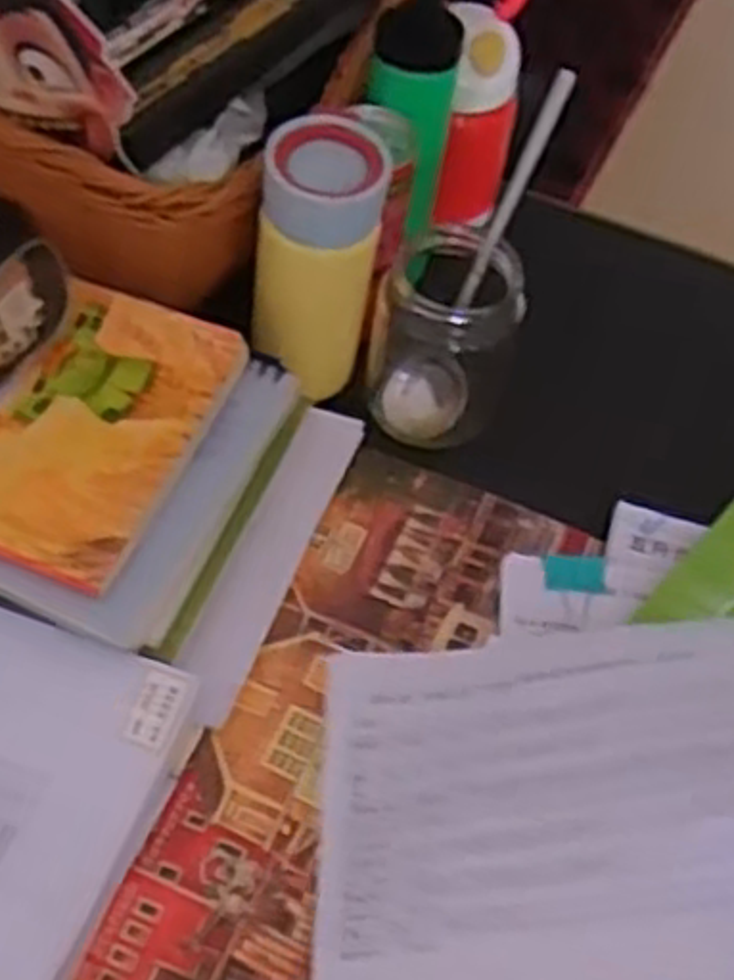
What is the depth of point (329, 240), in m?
0.644
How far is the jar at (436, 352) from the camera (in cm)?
69.6
